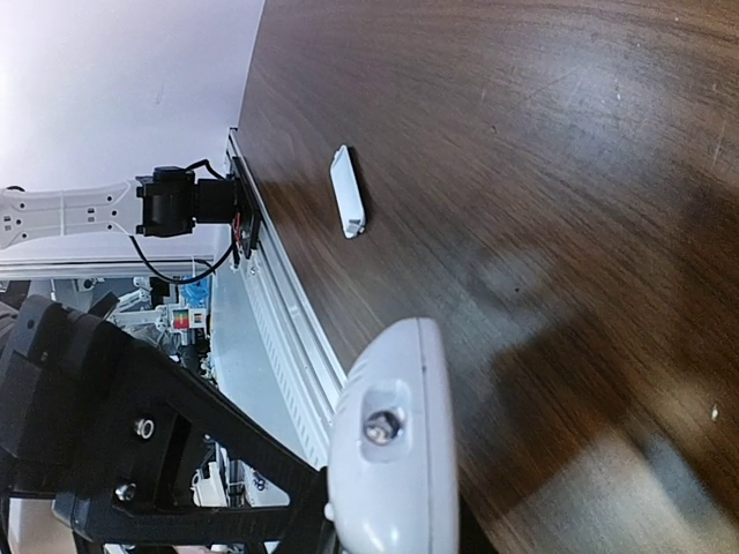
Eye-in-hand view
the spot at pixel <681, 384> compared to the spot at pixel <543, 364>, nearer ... the spot at pixel <681, 384>
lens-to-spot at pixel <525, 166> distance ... 13.1 cm
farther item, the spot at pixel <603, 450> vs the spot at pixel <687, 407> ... the spot at pixel <603, 450>
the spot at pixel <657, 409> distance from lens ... 8.9 cm
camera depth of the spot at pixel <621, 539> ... 9.2 cm
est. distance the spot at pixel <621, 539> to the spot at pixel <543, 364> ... 7.1 cm
